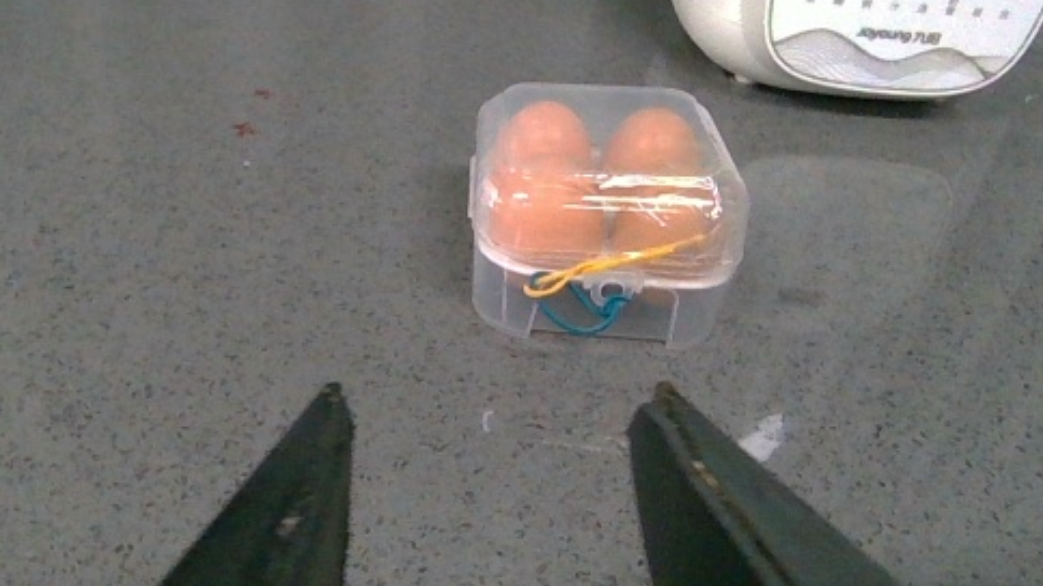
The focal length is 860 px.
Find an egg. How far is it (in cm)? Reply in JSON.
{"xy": [654, 143], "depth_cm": 33.4}
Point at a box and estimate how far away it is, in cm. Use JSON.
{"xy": [606, 188], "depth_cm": 30.5}
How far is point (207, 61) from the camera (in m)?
0.55
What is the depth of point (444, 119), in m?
0.49
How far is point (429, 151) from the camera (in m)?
0.45
